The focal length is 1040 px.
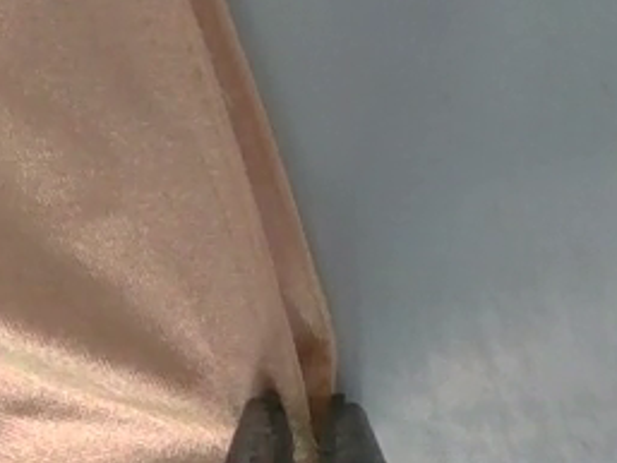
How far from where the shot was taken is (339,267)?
5.36 inches

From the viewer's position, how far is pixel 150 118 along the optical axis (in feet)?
0.412

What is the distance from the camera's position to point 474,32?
0.119 metres

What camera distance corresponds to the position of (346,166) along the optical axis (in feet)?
0.422

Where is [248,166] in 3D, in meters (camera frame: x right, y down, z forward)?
(-0.007, -0.008, 0.129)

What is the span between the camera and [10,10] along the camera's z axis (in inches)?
4.74

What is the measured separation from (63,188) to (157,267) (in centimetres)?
1.6

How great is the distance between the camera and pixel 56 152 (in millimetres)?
129

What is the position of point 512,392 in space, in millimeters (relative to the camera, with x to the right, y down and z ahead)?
(29, 23, 145)

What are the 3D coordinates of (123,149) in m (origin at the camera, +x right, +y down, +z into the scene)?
(-0.023, -0.010, 0.128)

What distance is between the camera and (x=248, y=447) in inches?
4.83

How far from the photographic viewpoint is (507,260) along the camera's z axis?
0.438ft

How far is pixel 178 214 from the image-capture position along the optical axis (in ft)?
0.432

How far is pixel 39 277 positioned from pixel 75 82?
2.8cm

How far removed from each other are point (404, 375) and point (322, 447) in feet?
0.075
